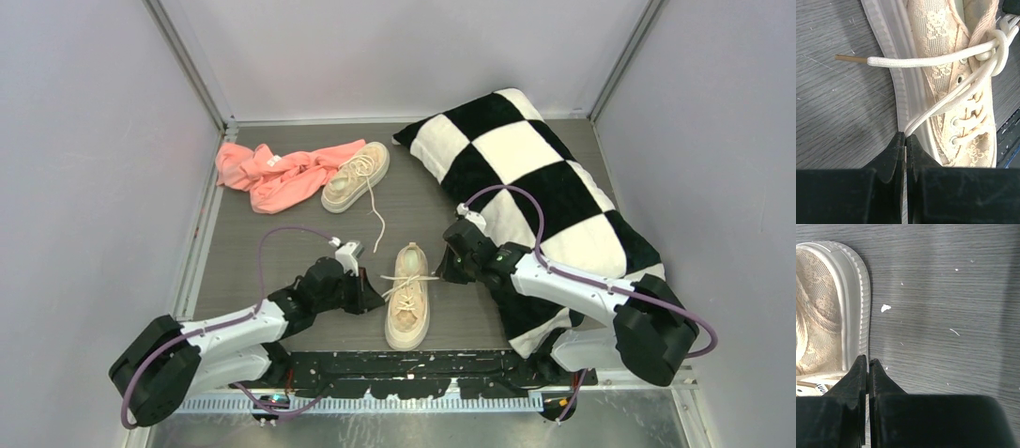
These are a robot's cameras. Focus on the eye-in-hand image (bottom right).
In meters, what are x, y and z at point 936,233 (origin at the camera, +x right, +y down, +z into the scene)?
(0.021, -0.078, 0.161)

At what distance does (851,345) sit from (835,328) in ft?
0.09

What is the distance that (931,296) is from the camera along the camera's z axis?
0.581ft

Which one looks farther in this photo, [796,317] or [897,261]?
[897,261]

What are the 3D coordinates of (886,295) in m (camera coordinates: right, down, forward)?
(-0.020, -0.037, 0.185)

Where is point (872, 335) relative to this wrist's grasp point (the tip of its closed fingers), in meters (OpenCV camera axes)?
(-0.007, -0.020, 0.056)

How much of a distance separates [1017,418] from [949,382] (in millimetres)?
64

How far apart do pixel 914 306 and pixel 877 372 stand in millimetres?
90

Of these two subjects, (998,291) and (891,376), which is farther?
(891,376)

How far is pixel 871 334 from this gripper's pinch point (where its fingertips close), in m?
0.06

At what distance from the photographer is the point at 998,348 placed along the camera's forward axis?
179mm

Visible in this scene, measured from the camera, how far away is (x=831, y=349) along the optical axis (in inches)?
5.96

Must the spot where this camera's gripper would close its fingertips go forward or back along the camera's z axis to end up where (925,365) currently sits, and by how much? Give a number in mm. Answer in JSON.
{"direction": "forward", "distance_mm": 52}

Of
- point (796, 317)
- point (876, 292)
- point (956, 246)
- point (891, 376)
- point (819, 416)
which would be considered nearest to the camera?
point (819, 416)

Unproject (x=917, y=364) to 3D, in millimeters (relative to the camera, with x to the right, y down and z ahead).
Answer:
(8, 27, 200)

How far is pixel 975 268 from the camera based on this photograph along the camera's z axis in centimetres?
16.4

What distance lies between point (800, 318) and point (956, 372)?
0.463 ft

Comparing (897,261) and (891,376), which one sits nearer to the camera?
(897,261)

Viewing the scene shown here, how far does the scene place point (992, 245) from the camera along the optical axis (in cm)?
15.7

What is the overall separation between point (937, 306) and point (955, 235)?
5.5 centimetres

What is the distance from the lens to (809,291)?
5.14 inches

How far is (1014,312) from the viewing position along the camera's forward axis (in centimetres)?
16.8

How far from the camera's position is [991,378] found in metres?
0.19

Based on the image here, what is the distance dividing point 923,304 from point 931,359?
0.169 ft

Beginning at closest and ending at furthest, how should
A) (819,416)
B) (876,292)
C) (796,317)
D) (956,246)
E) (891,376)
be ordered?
(819,416), (796,317), (956,246), (876,292), (891,376)

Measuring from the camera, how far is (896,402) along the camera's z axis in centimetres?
3.4

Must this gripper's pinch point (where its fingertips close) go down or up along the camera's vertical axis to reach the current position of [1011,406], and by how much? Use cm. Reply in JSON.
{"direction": "down", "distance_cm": 4.2}
